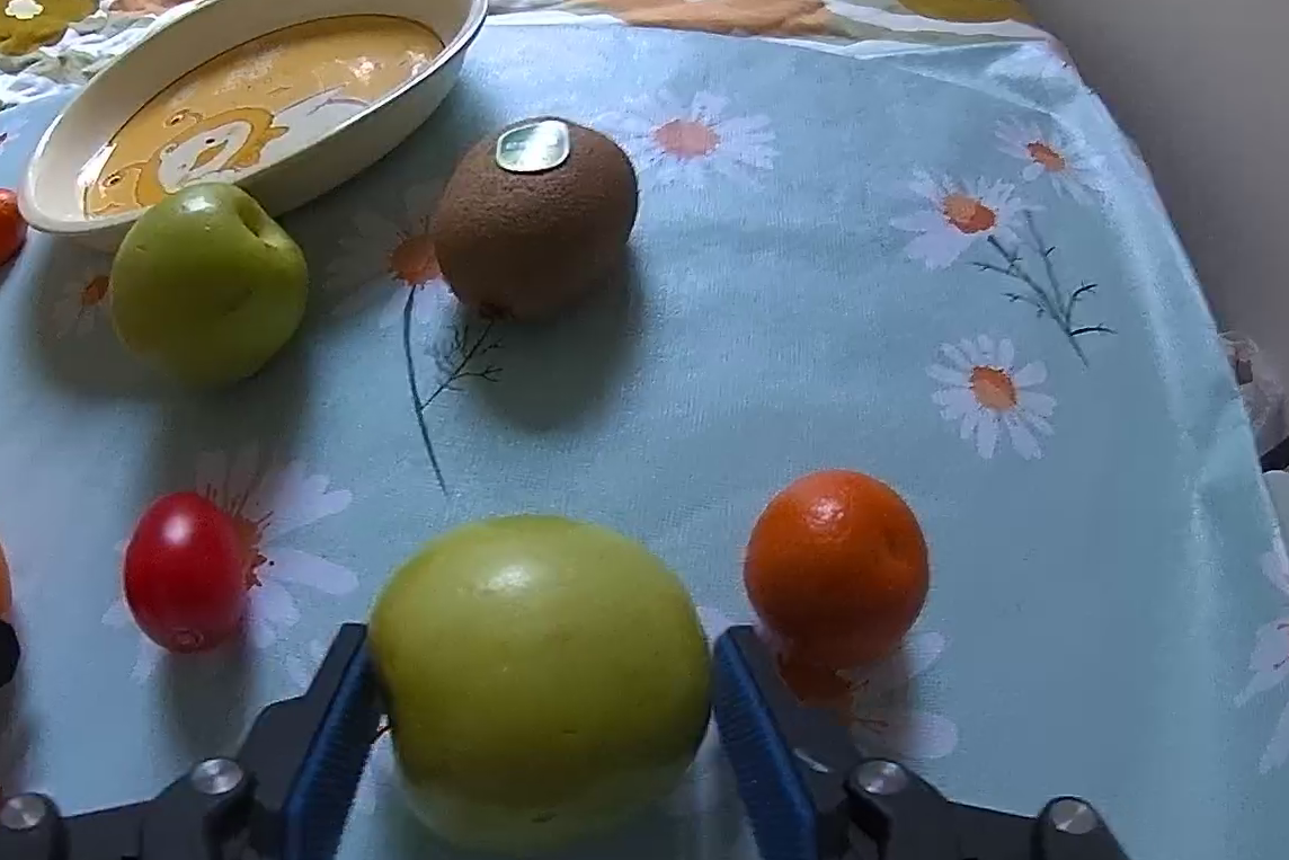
The z-distance from the camera to the tomato near (187, 560) is 126 millimetres.
Width-wise, the green apple near (538, 652) comes in at 48 millimetres.
Of the orange near (837, 555) and the green apple near (538, 652), the one in front from the camera's view is the green apple.
